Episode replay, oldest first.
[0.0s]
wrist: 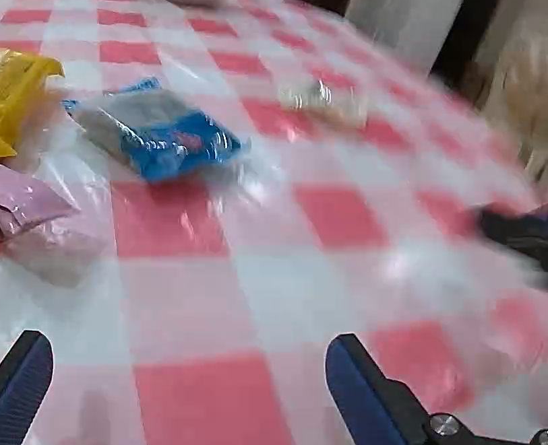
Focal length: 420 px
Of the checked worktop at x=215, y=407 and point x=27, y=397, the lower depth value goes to point x=27, y=397.
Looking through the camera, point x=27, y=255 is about 163 mm away.
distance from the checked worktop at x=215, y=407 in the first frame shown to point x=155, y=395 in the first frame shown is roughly 23 mm
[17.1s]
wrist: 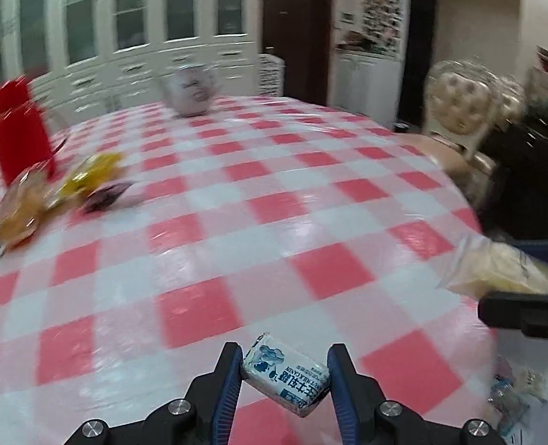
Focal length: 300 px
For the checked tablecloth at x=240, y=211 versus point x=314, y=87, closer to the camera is the checked tablecloth at x=240, y=211.
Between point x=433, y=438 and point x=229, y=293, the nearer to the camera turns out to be point x=433, y=438.
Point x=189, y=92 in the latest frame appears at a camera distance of 687 mm.
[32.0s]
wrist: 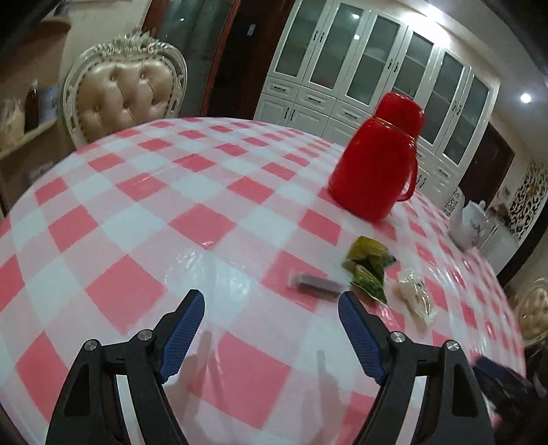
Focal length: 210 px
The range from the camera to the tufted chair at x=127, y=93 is 511 mm.
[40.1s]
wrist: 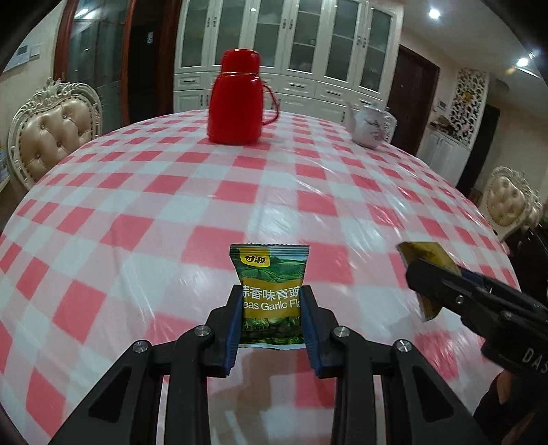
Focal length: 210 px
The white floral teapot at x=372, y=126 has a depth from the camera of 545 mm.
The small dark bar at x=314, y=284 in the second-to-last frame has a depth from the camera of 191 mm.
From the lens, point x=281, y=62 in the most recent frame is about 1573 mm away.
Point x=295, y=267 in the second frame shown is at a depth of 245 mm.
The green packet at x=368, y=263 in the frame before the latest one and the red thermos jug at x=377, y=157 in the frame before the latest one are 188 mm apart.
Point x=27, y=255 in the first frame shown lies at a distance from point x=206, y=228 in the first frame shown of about 92 mm.
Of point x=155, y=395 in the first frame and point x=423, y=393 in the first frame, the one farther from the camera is point x=423, y=393 in the first frame.
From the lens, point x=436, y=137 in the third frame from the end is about 1662 mm away.
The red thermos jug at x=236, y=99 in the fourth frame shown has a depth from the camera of 381 mm.
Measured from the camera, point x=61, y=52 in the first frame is 313 mm away.
